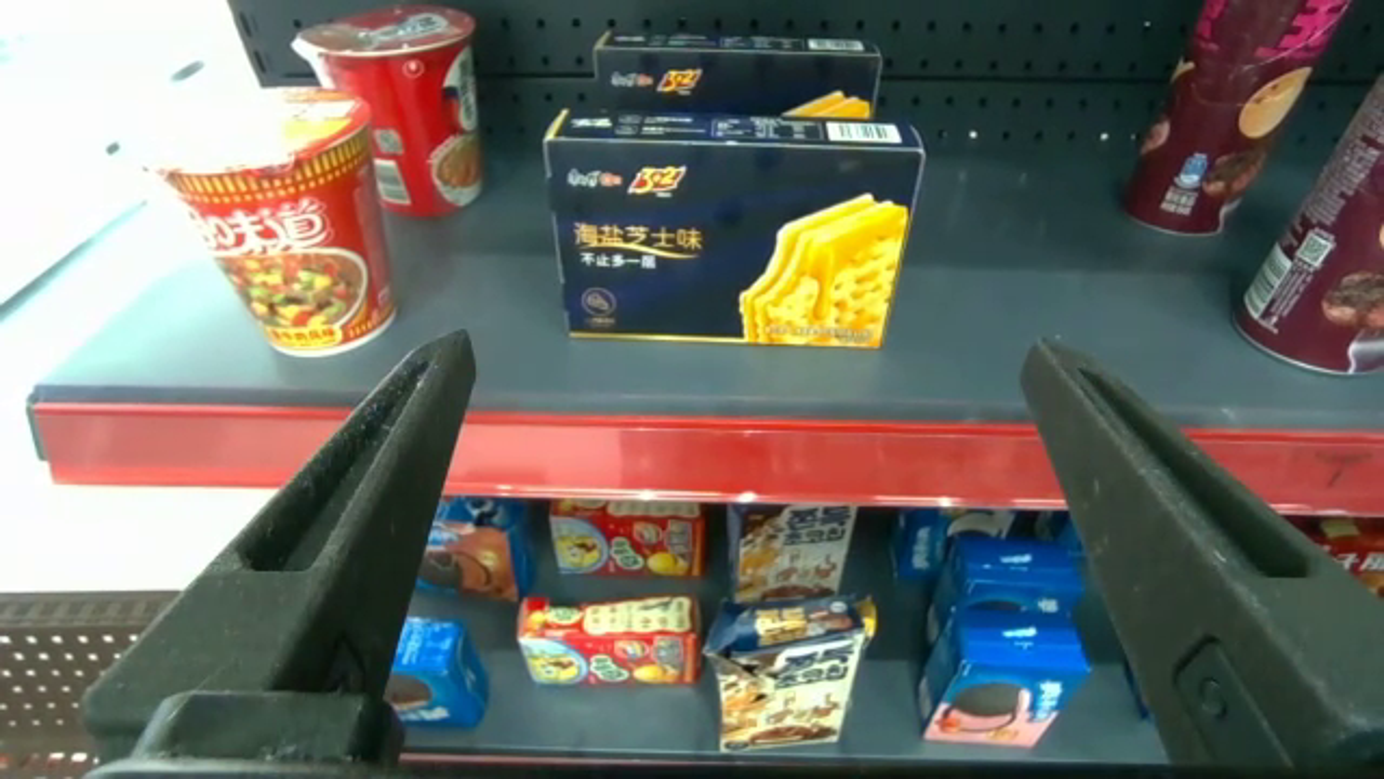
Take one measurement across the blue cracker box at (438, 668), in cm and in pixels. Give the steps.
Physical size ≈ 8.8 cm
Edge pixels: (434, 724), (443, 622)
Size in pixels = √((443 - 434)² + (724 - 622)²) = 102 px
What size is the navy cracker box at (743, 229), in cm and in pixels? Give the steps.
Physical size ≈ 15.2 cm
Edge pixels: (553, 222), (906, 235)
Size in pixels = √((906 - 553)² + (235 - 222)²) = 353 px
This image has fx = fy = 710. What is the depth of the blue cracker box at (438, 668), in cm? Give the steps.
Depth = focal length × physical size / size in pixels = 710 × 8.8 / 102 = 61.3 cm
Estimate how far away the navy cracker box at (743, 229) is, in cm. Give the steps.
Depth = focal length × physical size / size in pixels = 710 × 15.2 / 353 = 30.6 cm
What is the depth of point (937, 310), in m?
0.374
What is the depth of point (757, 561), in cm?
63.1
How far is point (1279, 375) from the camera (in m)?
0.339
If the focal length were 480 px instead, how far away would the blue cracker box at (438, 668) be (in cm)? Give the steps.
Depth = focal length × physical size / size in pixels = 480 × 8.8 / 102 = 41.4 cm
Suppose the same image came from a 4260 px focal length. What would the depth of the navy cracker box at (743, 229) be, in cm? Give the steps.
Depth = focal length × physical size / size in pixels = 4260 × 15.2 / 353 = 183.4 cm
